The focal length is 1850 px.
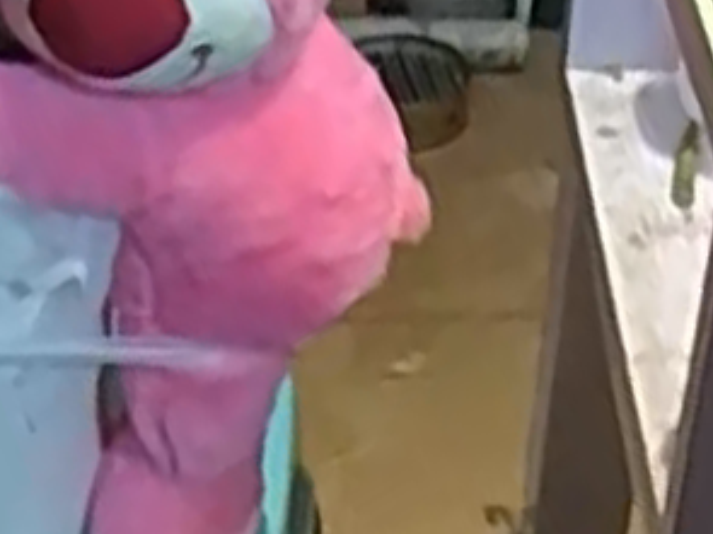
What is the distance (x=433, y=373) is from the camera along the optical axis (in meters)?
1.59

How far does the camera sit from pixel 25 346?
2.216 feet

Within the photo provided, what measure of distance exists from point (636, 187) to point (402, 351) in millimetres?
865

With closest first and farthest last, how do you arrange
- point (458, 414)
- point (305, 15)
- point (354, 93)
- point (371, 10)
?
point (305, 15)
point (354, 93)
point (458, 414)
point (371, 10)

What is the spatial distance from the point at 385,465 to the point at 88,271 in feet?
3.03

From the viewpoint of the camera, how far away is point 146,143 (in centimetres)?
64.2

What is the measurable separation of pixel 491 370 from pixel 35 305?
3.045 feet

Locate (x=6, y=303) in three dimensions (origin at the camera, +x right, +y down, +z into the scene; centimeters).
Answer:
(-12.5, 1.3, 65.6)

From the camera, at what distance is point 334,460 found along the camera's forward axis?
1.58 m

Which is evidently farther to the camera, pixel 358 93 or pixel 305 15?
pixel 358 93

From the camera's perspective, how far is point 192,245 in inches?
25.86

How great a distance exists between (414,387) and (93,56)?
99.1 cm

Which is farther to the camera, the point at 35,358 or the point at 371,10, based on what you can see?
the point at 371,10

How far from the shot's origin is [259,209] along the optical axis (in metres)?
0.66

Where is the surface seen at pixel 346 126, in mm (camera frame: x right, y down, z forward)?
(-4, -52, 682)

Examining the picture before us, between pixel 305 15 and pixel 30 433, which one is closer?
pixel 305 15

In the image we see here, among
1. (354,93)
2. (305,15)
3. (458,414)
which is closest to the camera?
(305,15)

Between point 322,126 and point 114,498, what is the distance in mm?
190

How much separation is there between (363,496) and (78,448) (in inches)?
32.00

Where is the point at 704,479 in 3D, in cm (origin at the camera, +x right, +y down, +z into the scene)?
(10.8, 6.6, 58.3)

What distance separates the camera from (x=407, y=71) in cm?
187.5

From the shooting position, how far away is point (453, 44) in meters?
1.94

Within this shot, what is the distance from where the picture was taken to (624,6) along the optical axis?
2.735ft
